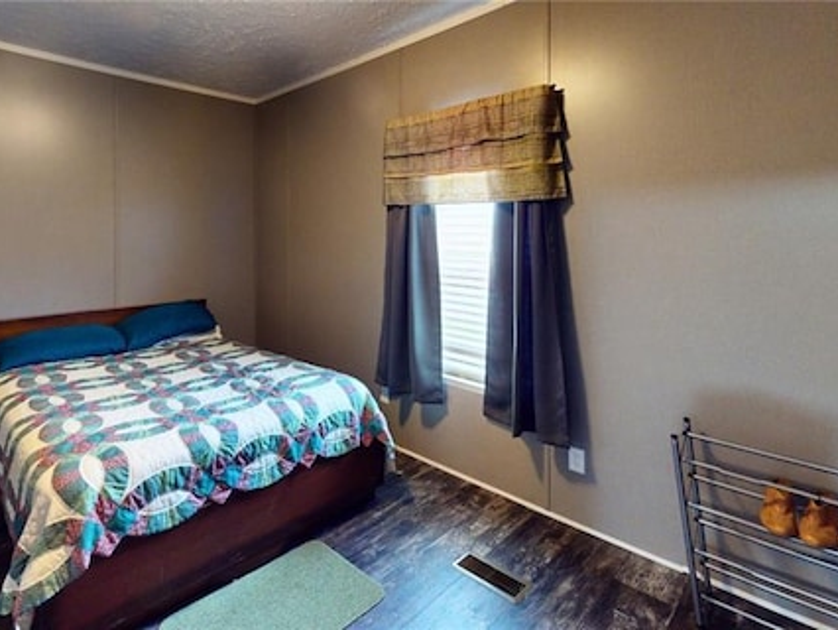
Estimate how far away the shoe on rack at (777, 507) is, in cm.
179.3
